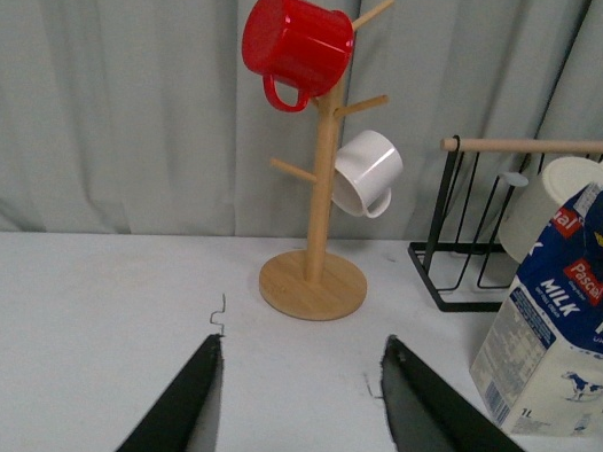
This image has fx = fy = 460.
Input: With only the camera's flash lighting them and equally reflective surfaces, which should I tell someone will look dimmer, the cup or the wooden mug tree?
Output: the wooden mug tree
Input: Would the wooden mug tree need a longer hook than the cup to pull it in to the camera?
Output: yes
